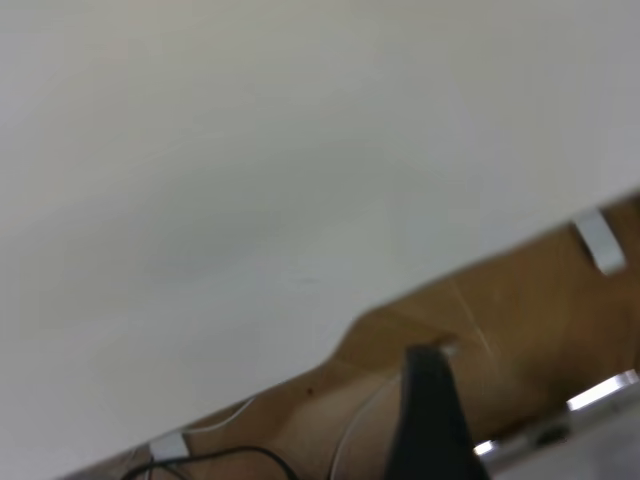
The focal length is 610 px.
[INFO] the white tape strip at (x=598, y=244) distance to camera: 18.2 inches.
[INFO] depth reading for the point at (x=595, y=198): 18.3 inches.
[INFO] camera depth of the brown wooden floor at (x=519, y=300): 17.8 inches.
